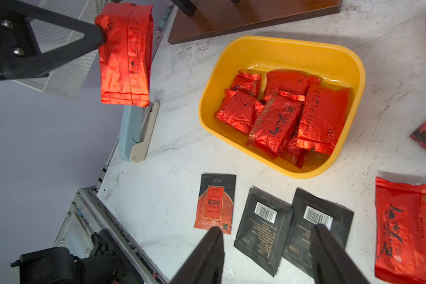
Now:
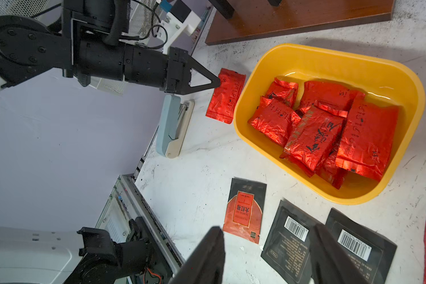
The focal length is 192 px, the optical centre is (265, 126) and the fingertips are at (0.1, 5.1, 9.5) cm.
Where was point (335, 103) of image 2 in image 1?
[294, 89]
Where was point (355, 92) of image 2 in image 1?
[312, 78]
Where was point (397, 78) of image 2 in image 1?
[344, 61]
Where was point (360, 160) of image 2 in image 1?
[318, 138]
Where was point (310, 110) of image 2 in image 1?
[272, 97]
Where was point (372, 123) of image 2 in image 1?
[326, 104]
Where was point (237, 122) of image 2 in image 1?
[202, 115]
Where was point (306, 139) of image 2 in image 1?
[269, 124]
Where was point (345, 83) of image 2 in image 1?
[303, 71]
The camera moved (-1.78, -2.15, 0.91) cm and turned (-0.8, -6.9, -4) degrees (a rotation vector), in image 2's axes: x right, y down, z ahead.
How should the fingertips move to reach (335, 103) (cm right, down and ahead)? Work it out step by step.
Same point in image 1: (294, 89)
Lens distortion: small, but non-square pixels can throw off triangulation
Depth by eye ~ 27.9 cm
Right of the camera ~ 10.3 cm
Down from the camera ~ -3.1 cm
Offset = (right, down, depth) - fingertips = (10.3, -3.1, 27.9) - (0.1, 5.1, 9.5) = (10.2, -8.2, 18.4) cm
Is that point where the fingertips would close? no
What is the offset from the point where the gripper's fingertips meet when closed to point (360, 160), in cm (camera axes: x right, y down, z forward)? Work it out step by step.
Same point in image 1: (318, 138)
Lens distortion: small, but non-square pixels can throw off triangulation
Depth by eye ~ 23.2 cm
Right of the camera ~ 11.5 cm
Down from the camera ~ 3.8 cm
Offset = (right, down, depth) - fingertips = (11.5, 3.8, 23.2) - (0.1, 5.1, 9.5) = (11.4, -1.3, 13.7) cm
Is that point where the fingertips would close? no
